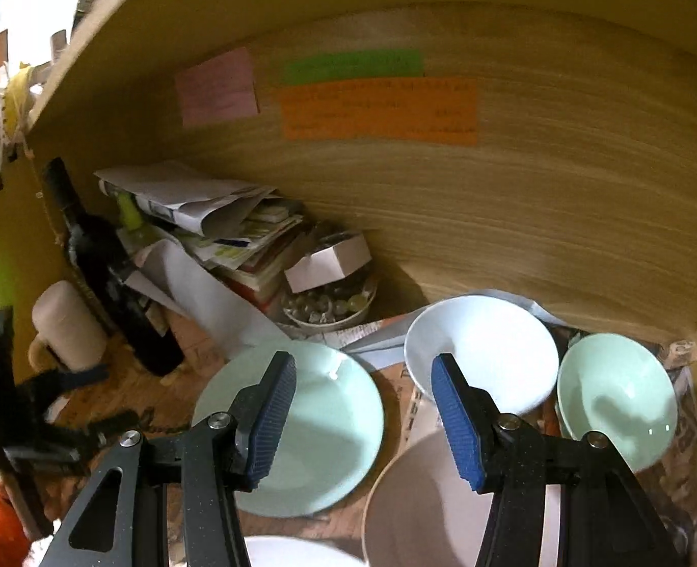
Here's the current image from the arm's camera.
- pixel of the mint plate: (315, 436)
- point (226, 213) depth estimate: 12.7 inches
